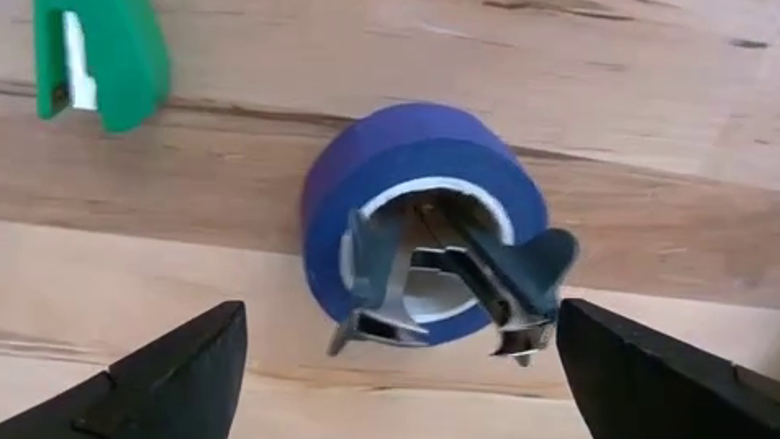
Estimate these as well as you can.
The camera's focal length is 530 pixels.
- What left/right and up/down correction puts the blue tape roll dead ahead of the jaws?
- right by 3 mm, then up by 32 mm
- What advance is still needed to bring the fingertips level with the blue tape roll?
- 23 mm
